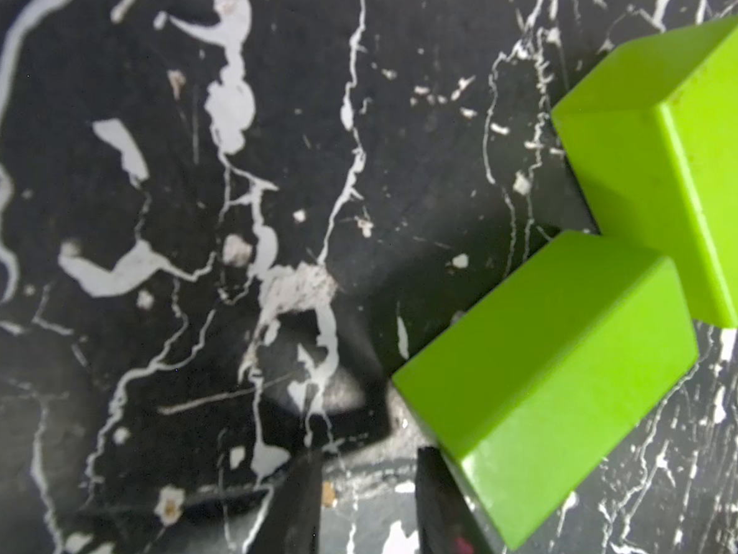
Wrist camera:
Point <235, 545> is how far from the camera? Use inches. 3.9 inches
Point <212, 456> is how far from the camera? Use inches. 3.6 inches
Point <718, 231> is how far from the camera? Use inches. 3.5 inches
Point <620, 183> is how far from the camera? Use inches. 3.8 inches
Point <42, 360> is how far from the camera? Use inches. 3.0 inches
Point <385, 327> is how far from the camera? Use inches. 3.9 inches
